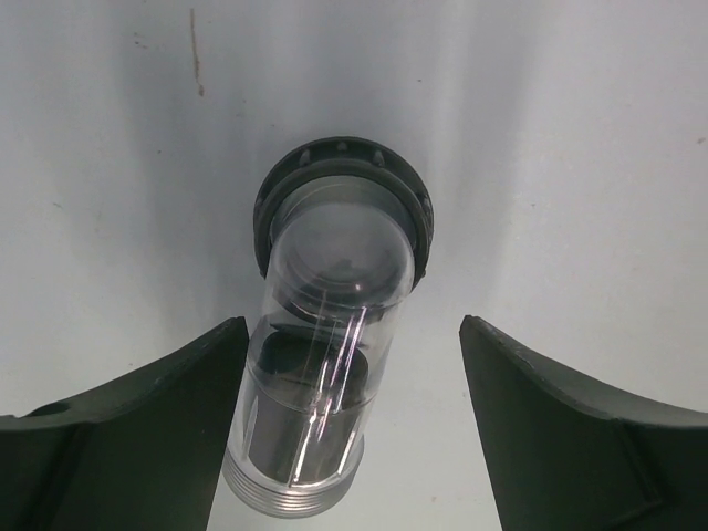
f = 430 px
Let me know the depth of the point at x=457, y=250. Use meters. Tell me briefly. The estimated depth of the point at x=457, y=250 from the camera is 0.167 meters.
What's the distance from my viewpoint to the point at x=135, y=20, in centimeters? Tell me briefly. In this image, the depth of the point at x=135, y=20 is roughly 13.0 centimeters.
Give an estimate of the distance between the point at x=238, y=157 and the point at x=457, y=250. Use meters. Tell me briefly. A string stretched from the point at x=238, y=157 to the point at x=457, y=250 would measure 0.088 meters.
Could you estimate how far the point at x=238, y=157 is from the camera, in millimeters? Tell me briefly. The point at x=238, y=157 is at a depth of 149 millimeters.
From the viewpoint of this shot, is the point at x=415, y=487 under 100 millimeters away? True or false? false
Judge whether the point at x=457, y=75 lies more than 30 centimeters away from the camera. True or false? false
